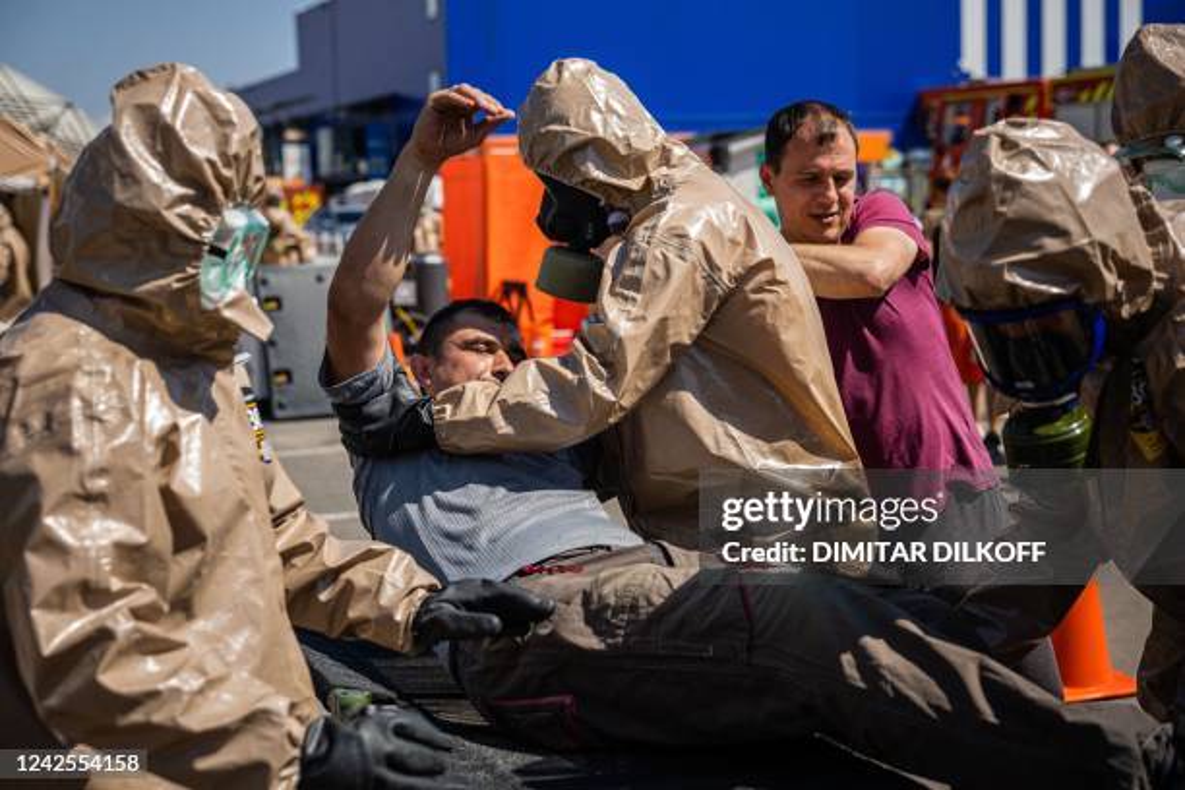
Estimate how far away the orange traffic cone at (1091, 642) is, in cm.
402.7
